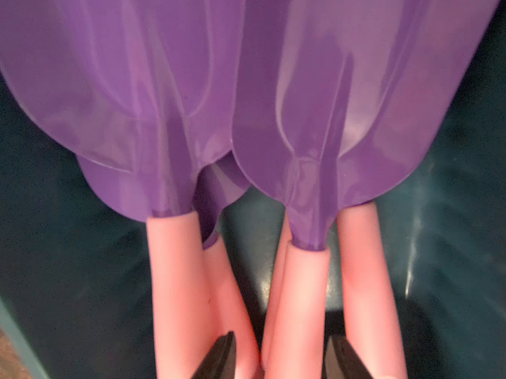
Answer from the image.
If every pixel's y were replaced by height minus y, which side would the pink handle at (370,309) land on, left or right? Return JSON.

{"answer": "right"}

Starting a slow downward pan at the top of the picture, which would a viewer see before the other: the purple shovel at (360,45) or the pink handle? Return JSON.

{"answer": "the purple shovel"}

